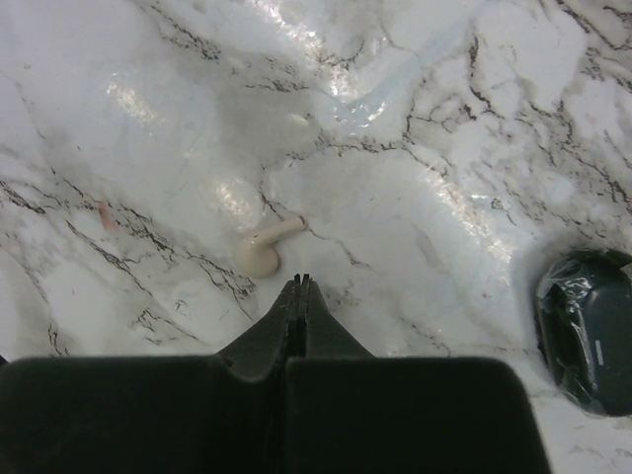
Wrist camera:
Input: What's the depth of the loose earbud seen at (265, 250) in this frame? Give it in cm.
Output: Around 16.3 cm
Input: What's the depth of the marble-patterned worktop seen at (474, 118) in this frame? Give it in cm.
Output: Around 14.6 cm
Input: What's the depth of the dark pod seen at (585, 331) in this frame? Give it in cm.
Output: Around 13.6 cm
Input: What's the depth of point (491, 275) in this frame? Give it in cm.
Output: Around 15.8 cm
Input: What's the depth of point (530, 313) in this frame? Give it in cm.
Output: Around 16.1 cm
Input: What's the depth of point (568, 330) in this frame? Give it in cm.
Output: Around 13.9 cm
